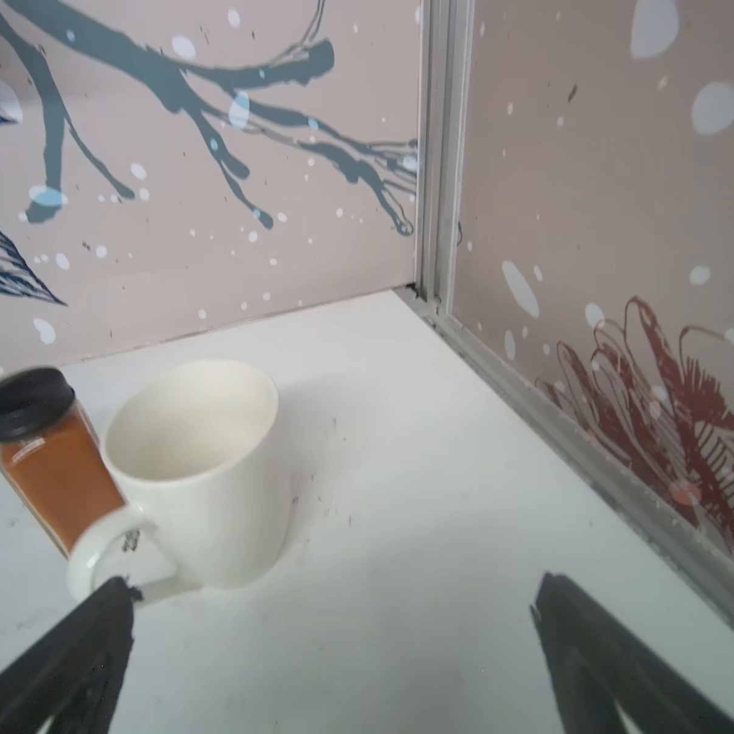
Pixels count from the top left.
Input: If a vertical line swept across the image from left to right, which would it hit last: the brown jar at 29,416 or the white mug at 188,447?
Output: the white mug
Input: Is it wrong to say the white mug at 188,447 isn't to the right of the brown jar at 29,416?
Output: yes
